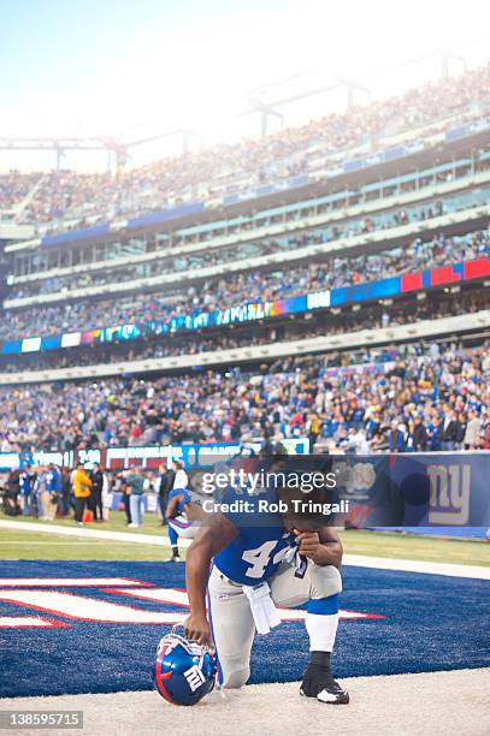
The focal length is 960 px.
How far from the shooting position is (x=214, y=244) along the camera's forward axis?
185 feet

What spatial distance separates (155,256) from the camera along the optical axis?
2345 inches

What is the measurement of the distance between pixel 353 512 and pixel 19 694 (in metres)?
17.9

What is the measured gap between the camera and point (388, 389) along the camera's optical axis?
3111 centimetres

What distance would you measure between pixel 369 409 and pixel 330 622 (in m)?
24.3

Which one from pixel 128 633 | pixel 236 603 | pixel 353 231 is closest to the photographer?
pixel 236 603

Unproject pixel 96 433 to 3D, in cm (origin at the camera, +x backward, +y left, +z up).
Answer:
(-4500, 693, -307)

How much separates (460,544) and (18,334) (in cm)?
4842

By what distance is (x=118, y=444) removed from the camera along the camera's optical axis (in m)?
41.6

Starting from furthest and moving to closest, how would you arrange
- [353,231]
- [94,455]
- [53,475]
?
[353,231], [94,455], [53,475]

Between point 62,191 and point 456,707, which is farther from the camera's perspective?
point 62,191

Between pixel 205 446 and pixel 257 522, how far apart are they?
30.0 m

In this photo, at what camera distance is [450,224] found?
143 ft

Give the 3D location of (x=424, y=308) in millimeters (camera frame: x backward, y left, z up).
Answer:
(-43875, -8188, 2720)

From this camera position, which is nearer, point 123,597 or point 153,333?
point 123,597

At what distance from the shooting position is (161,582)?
444 inches

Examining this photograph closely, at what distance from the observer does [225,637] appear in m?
5.30

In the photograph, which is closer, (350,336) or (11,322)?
(350,336)

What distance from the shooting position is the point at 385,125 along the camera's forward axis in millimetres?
50969

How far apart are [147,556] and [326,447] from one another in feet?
41.3

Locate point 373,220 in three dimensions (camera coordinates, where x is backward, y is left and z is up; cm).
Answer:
(-4859, -651, 746)

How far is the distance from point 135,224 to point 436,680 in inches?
2182

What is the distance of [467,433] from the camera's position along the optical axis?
22.6m
